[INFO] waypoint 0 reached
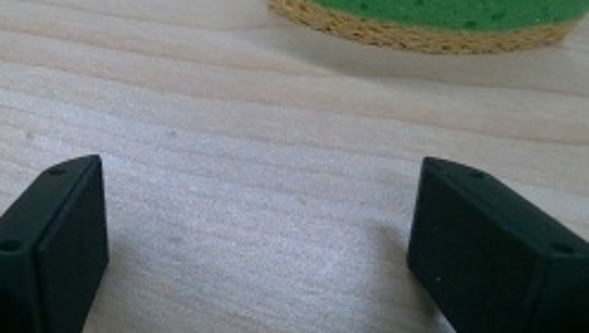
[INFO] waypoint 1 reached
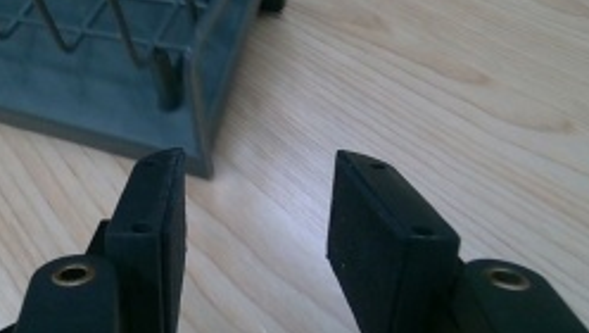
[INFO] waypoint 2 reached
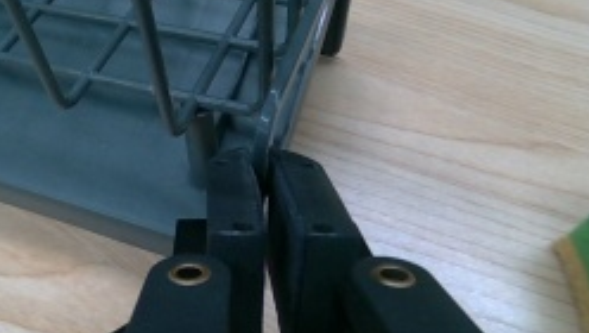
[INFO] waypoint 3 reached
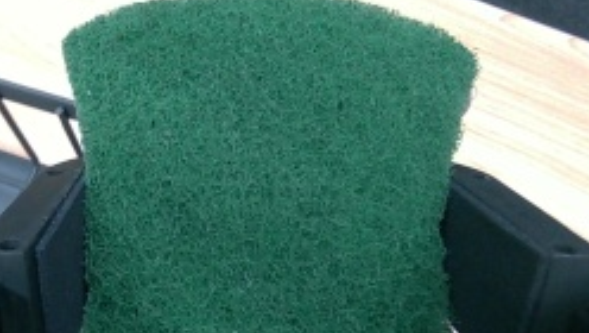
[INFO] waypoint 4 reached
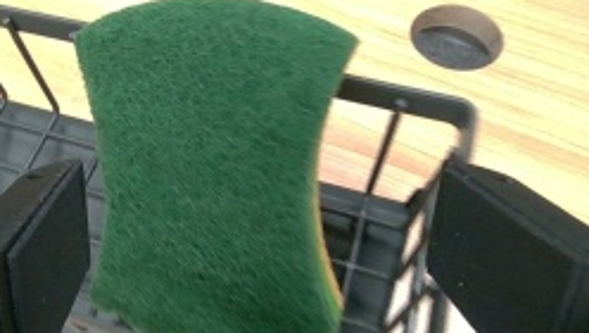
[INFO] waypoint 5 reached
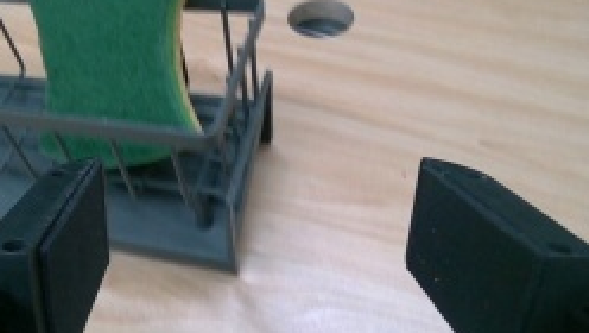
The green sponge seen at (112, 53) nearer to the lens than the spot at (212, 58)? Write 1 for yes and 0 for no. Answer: 1
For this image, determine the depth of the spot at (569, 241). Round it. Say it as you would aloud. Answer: Three inches
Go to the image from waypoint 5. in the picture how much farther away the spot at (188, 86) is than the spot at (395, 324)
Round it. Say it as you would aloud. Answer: Four inches
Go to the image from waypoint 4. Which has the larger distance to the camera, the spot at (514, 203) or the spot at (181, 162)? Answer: The spot at (181, 162)
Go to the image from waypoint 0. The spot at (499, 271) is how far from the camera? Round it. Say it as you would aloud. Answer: Three inches
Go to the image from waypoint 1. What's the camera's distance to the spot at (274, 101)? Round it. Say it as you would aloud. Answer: Eight inches
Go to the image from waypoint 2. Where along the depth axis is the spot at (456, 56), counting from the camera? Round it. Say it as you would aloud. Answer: Seven inches
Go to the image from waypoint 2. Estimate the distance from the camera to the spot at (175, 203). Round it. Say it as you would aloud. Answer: Five inches
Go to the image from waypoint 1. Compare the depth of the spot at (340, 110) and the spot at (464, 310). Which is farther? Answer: The spot at (340, 110)
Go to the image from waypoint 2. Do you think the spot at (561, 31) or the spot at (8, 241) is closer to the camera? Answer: The spot at (8, 241)
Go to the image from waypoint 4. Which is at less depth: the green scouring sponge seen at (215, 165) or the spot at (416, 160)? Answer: The green scouring sponge seen at (215, 165)
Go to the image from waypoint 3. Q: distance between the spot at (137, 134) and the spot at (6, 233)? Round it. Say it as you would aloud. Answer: One inch
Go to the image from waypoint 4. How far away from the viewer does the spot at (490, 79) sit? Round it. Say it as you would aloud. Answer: Twelve inches
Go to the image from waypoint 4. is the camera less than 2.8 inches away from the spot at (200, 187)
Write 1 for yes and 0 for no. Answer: 0
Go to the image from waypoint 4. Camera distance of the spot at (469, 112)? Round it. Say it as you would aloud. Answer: Six inches
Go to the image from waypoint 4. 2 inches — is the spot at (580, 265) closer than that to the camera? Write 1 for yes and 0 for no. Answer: 0
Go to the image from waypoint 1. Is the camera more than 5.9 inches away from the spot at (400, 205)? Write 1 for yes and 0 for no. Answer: 0
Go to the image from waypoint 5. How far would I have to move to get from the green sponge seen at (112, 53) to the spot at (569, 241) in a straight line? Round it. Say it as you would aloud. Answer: Eight inches
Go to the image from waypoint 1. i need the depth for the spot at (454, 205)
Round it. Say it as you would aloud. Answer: Seven inches
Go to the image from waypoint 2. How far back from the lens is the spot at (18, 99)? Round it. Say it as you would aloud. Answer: Six inches
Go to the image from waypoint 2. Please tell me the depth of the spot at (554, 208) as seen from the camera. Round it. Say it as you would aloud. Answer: Six inches
